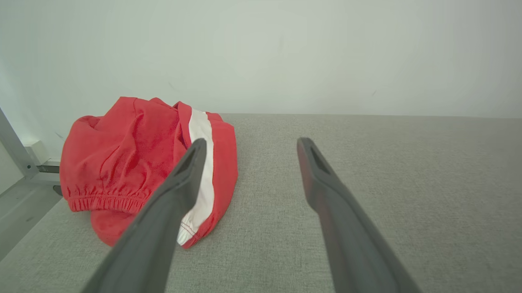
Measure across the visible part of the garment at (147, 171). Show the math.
Physical size ≈ 20.5 cm
Endpoints: (60, 169), (237, 175)
Size in the image = √((237 − 60)² + (175 − 169)²) = 177 px
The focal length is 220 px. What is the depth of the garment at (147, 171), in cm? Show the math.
Distance = focal length × physical size ÷ size in the image = 220 × 20.5 ÷ 177 = 25.5 cm
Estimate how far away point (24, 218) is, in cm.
72.5
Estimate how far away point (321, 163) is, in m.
0.094
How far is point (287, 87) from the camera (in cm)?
61.8
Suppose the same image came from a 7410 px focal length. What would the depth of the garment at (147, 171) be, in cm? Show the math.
Distance = focal length × physical size ÷ size in the image = 7410 × 20.5 ÷ 177 = 858.2 cm
